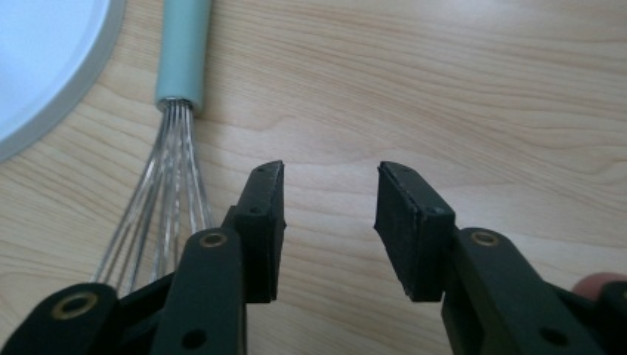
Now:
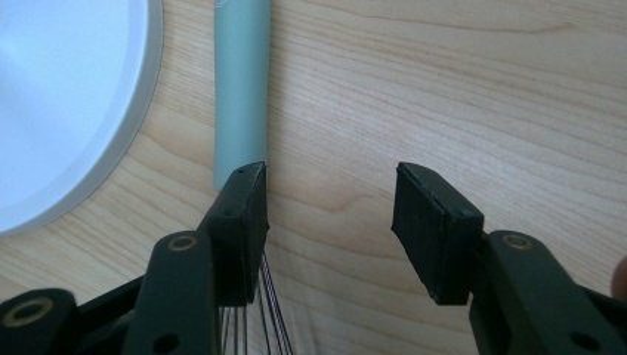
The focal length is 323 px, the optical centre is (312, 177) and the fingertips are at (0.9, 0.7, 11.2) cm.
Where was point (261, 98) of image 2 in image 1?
[200, 41]
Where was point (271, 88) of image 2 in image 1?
[210, 41]
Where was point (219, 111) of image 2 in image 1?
[163, 53]
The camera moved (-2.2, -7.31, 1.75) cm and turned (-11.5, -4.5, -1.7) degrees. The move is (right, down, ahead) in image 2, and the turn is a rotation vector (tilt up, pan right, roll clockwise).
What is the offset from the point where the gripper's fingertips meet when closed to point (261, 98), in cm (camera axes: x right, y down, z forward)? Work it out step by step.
Match in image 1: (200, 41)
Lens distortion: small
Without the rotation = (200, 41) rotated by (11.5, 4.5, 1.7) degrees = (222, -42)
Disparity in y = -42 - 98 = -140 px
Pixels from centre = -42 - 177 = -219 px
Depth = (focal length · move down - pixels from centre · move ahead) / disparity = (323 · (-7.31) - (-219) · 1.75) / (-140) = (-2361.13 - (-383.25)) / (-140) = -1977.88 / (-140) = 14.1 cm
Right of the camera = (x - centre x) · depth / focal length = (261 - 312) · 14.1 / 323 = -2.2 cm
Down from the camera = (y - centre y) · depth / focal length = (98 - 177) · 14.1 / 323 = -3.4 cm
Offset = (right, down, depth) - fingertips = (-2.2, -3.4, 14.1) - (0.9, 0.7, 11.2) = (-3.1, -4.1, 2.9) cm
Between the fingers? no
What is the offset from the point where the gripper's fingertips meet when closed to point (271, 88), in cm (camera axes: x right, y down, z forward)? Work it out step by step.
Match in image 1: (210, 41)
Lens distortion: small
Without the rotation = (210, 41) rotated by (11.5, 4.5, 1.7) degrees = (233, -42)
Disparity in y = -42 - 88 = -130 px
Pixels from centre = -42 - 177 = -219 px
Depth = (focal length · move down - pixels from centre · move ahead) / disparity = (323 · (-7.31) - (-219) · 1.75) / (-130) = (-2361.13 - (-383.25)) / (-130) = -1977.88 / (-130) = 15.2 cm
Right of the camera = (x - centre x) · depth / focal length = (271 - 312) · 15.2 / 323 = -1.9 cm
Down from the camera = (y - centre y) · depth / focal length = (88 - 177) · 15.2 / 323 = -4.2 cm
Offset = (right, down, depth) - fingertips = (-1.9, -4.2, 15.2) - (0.9, 0.7, 11.2) = (-2.8, -4.9, 4.0) cm
Between the fingers? no
